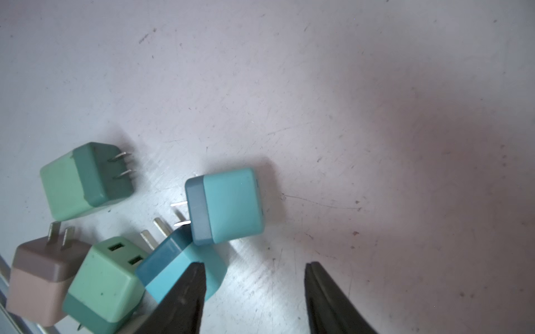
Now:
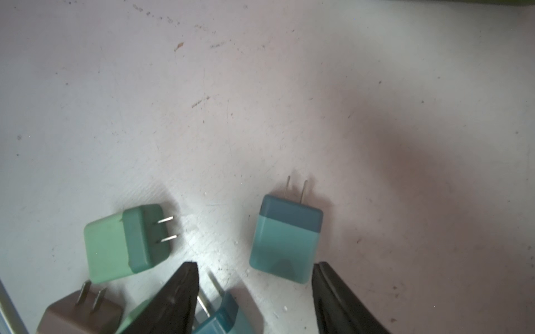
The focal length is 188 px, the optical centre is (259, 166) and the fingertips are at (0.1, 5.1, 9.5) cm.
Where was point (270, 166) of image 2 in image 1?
[224, 94]
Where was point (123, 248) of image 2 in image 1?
[77, 183]
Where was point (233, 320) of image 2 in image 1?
[191, 241]
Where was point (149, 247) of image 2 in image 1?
[104, 182]
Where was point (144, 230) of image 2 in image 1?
[97, 166]
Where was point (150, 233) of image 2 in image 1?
[104, 169]
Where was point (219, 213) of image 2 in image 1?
[177, 149]
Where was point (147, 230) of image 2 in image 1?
[101, 166]
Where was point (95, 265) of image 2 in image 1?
[55, 204]
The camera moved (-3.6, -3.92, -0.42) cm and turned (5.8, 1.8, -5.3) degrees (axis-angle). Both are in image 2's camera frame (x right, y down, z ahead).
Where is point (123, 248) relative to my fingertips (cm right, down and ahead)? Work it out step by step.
Same point in image 1: (77, 183)
Lens distortion: small
With the camera's turn undone = (77, 183) rotated by (-5.8, -1.8, 5.3) degrees = (62, 185)
Shift in y = 185 - 248 = -63 px
Pixels from centre = 185 - 166 = 19 px
Depth = (focal length * move down - pixels from centre * move ahead) / shift = (188 * (-3.92) - 19 * (-0.42)) / (-63) = (-736.96 - (-7.98)) / (-63) = -728.98 / (-63) = 11.6 cm
Right of the camera ~ -8.4 cm
Down from the camera ~ 4.7 cm
From the fingertips = (right, down, depth) - fingertips = (-8.4, 4.7, 11.6) - (0.1, 5.1, 9.5) = (-8.5, -0.4, 2.1) cm
Between the fingers? no
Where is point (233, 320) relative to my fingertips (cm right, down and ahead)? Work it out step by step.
Same point in image 1: (191, 241)
Lens distortion: small
With the camera's turn undone = (191, 241) rotated by (-5.8, -1.8, 5.3) degrees = (173, 258)
Shift in y = 258 - 320 = -62 px
Pixels from centre = 258 - 166 = 92 px
Depth = (focal length * move down - pixels from centre * move ahead) / shift = (188 * (-3.92) - 92 * (-0.42)) / (-62) = (-736.96 - (-38.64)) / (-62) = -698.32 / (-62) = 11.3 cm
Right of the camera ~ -1.6 cm
Down from the camera ~ 8.7 cm
From the fingertips = (right, down, depth) - fingertips = (-1.6, 8.7, 11.3) - (0.1, 5.1, 9.5) = (-1.7, 3.6, 1.8) cm
Between the fingers? no
